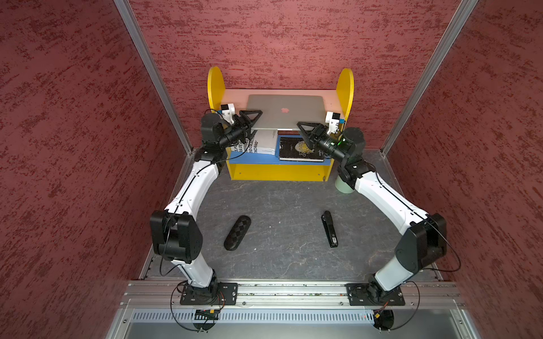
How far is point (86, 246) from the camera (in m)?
0.60
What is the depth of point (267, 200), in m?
1.01
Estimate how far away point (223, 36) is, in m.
0.79
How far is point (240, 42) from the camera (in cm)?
81.4
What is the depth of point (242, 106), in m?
0.81
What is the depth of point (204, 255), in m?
0.85
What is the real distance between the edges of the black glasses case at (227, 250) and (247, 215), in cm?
16.5
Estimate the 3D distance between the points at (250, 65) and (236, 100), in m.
0.17
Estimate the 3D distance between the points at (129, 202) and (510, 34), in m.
1.36
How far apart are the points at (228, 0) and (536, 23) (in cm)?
89.1
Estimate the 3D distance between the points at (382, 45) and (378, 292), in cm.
91.5
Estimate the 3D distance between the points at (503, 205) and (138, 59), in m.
1.37
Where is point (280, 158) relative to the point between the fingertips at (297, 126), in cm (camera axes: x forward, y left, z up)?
25.9, 5.6, -9.9
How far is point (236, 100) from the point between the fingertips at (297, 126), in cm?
30.5
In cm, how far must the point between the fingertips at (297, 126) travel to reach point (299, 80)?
33.3
